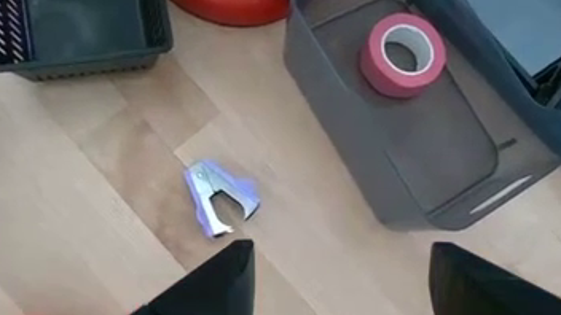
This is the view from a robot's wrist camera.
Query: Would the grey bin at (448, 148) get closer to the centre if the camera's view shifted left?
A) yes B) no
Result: B
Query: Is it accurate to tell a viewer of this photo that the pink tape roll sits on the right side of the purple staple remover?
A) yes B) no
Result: A
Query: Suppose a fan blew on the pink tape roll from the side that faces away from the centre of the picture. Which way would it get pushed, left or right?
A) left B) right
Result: A
